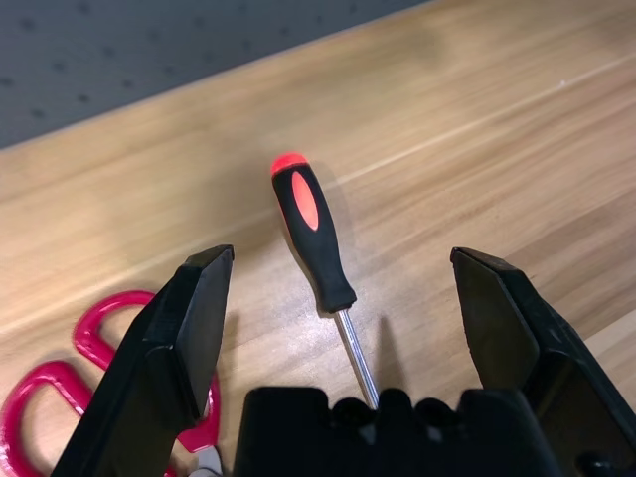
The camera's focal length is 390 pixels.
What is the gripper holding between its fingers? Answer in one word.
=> Nothing
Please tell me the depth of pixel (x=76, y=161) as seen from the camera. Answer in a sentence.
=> The distance from the camera to pixel (x=76, y=161) comes out to 8.8 inches.
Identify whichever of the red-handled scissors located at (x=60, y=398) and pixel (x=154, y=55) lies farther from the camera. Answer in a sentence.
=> Given the red-handled scissors located at (x=60, y=398) and pixel (x=154, y=55), the farther one from the lens is pixel (x=154, y=55).
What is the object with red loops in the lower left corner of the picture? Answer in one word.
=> Scissors
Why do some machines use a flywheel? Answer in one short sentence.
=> A flywheel stores rotational energy and helps keep a machine's speed steady.
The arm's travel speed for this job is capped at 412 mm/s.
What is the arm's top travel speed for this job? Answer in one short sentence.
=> The arm's top travel speed is 412 mm/s.
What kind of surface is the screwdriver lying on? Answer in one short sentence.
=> The screwdriver is lying on a surface with a light wood grain.
